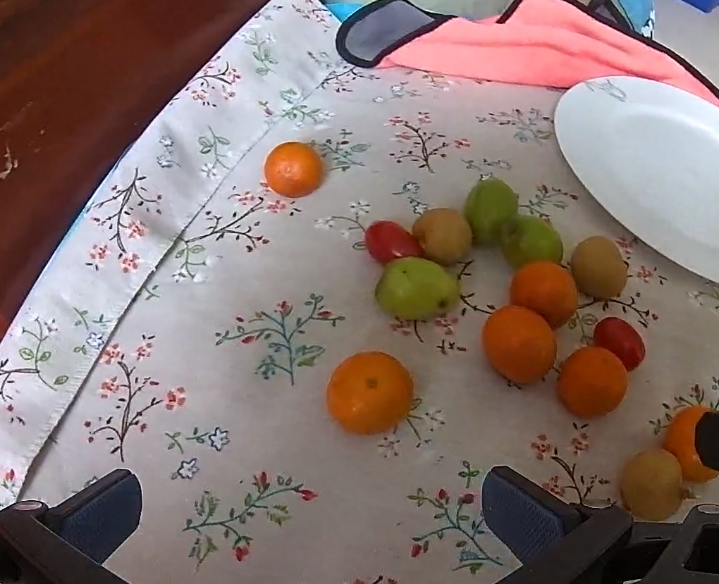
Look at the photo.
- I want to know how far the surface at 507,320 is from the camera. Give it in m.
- Close to 0.209 m.
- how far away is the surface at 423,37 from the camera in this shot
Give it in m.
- The surface at 423,37 sits about 0.349 m away.
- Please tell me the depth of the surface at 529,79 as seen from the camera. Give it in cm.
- Approximately 36.1 cm.
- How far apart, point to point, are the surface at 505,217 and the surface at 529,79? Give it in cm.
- Looks like 17.4 cm.
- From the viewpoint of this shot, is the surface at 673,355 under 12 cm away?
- No.
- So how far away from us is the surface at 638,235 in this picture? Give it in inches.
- Its depth is about 9.9 in.
